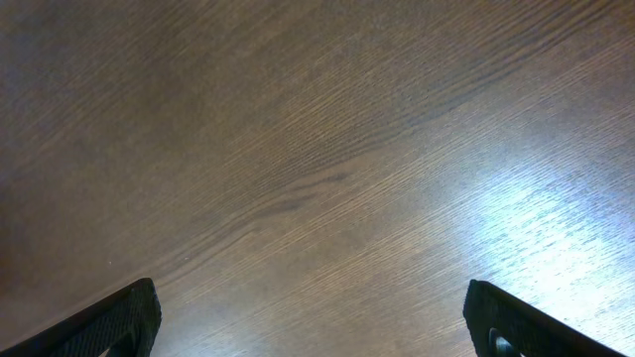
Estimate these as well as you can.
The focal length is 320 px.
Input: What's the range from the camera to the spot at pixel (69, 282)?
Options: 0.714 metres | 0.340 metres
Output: 0.340 metres
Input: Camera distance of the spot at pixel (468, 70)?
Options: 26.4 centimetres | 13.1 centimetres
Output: 26.4 centimetres
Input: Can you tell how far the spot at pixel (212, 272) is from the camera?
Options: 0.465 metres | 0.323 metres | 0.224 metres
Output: 0.323 metres
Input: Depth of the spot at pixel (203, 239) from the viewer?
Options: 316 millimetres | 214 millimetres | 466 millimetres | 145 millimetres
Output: 316 millimetres
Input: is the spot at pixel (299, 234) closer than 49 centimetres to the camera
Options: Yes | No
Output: Yes
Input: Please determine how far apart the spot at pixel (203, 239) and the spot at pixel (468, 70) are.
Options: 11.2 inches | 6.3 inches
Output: 11.2 inches
